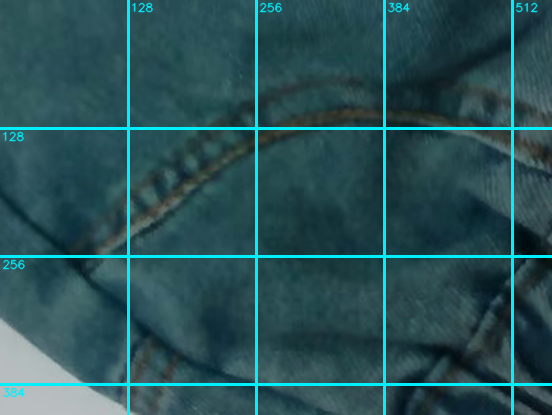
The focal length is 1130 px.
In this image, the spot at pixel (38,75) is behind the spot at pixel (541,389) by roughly 1.8 inches.
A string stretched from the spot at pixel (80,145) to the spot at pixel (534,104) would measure 4.1 inches.
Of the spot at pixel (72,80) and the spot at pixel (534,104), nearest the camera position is the spot at pixel (534,104).
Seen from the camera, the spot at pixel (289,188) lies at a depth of 9.6 inches.
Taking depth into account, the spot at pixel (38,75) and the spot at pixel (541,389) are 5.2 inches apart.
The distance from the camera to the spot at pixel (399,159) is 9.3 inches.
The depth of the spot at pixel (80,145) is 10.4 inches.
